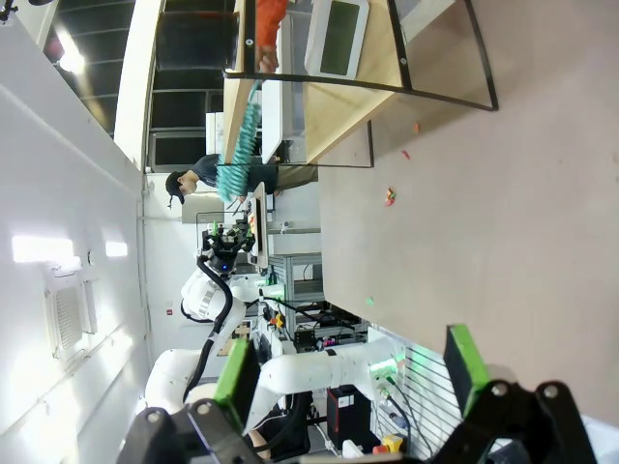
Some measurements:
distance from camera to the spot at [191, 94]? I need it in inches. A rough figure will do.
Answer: The depth is 233in.
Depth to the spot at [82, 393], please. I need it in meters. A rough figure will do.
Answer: 2.62m or so.
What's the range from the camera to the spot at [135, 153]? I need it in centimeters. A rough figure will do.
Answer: 523cm or so.
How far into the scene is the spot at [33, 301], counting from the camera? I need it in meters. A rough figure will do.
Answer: About 2.03m.
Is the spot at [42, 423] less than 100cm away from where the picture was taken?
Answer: No.
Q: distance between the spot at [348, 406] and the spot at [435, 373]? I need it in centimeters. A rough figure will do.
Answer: 153cm
